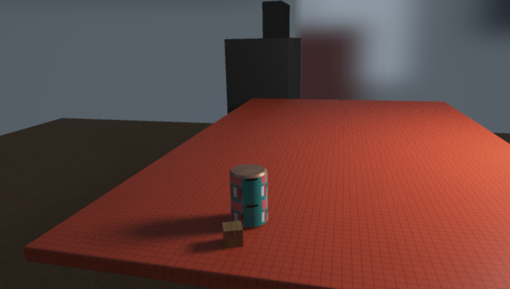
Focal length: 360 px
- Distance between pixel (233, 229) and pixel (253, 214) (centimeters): 6.7
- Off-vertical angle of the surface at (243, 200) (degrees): 0
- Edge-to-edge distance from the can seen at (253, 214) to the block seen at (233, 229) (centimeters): 2.8
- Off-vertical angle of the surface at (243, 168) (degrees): 90
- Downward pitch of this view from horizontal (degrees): 16
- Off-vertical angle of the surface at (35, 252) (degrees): 1
